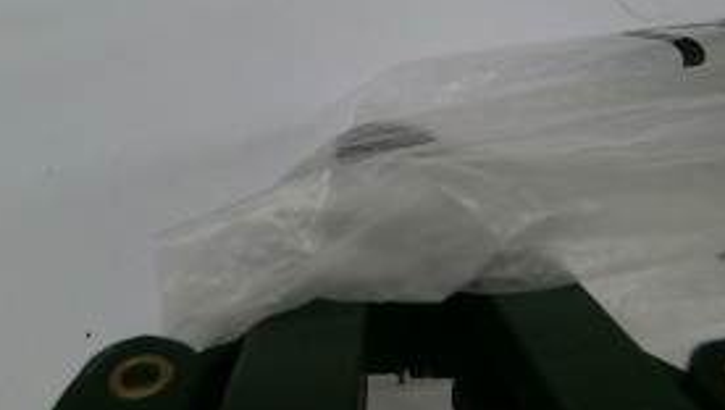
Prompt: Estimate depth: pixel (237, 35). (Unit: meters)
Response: about 0.126 m

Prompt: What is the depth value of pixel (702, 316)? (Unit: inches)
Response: about 4.1 in

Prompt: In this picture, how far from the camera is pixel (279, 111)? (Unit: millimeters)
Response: about 121 mm

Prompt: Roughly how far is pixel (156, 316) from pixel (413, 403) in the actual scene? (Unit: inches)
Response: about 1.7 in

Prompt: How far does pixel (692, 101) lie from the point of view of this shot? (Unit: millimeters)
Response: about 123 mm

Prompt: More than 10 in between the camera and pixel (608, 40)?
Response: no

